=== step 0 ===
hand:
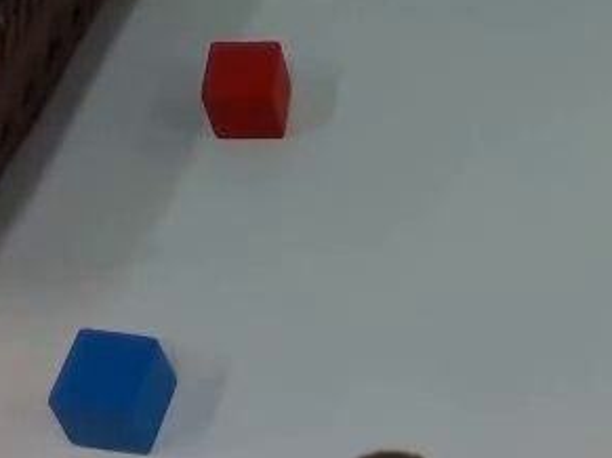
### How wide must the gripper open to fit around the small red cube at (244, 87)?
3.7 centimeters

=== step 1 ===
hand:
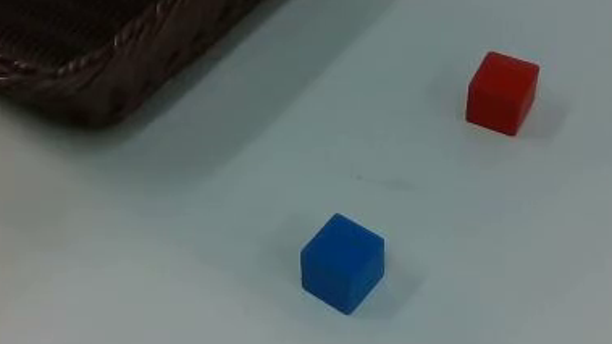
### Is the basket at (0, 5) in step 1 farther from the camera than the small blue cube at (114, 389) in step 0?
Yes

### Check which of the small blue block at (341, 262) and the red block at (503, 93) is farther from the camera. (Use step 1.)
The red block

